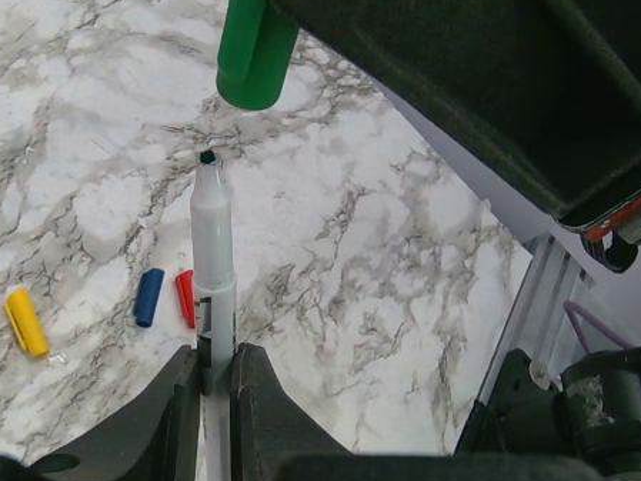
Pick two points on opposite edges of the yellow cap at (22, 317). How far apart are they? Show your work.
Actual span ≈ 4.4 cm
Endpoints: (11, 289), (38, 358)
Span in pixels = sqrt((38 - 11)^2 + (358 - 289)^2) = 74 px
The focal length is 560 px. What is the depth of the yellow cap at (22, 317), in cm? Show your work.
Depth = focal length * actual span / span in pixels = 560 * 4.4 / 74 = 33.3 cm
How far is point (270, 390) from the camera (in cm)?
10.9
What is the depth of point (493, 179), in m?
0.674
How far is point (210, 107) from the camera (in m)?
0.492
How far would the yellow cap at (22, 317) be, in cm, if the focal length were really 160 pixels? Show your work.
Depth = focal length * actual span / span in pixels = 160 * 4.4 / 74 = 9.5 cm
